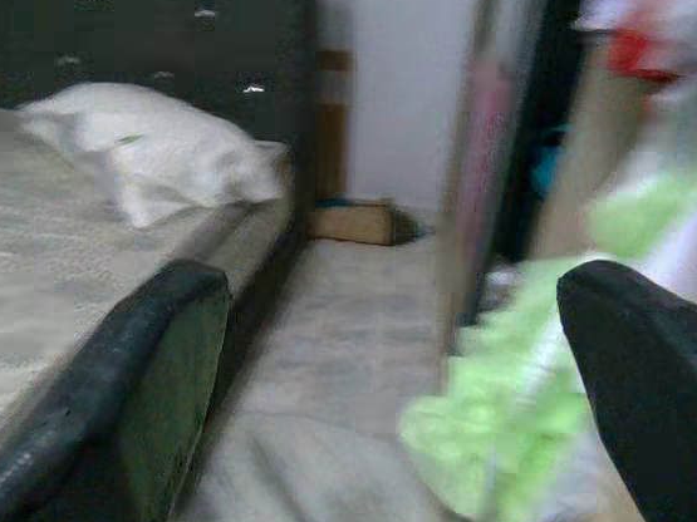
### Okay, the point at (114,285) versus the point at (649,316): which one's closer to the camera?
The point at (649,316) is closer to the camera.

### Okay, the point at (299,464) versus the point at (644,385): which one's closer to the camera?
The point at (644,385) is closer to the camera.

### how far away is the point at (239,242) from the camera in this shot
Somewhere near 1006mm.

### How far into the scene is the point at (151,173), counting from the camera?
The camera is 986mm from the point at (151,173).

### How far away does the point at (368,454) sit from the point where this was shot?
The camera is 978mm from the point at (368,454).

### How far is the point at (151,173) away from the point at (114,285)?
Roughly 253mm.

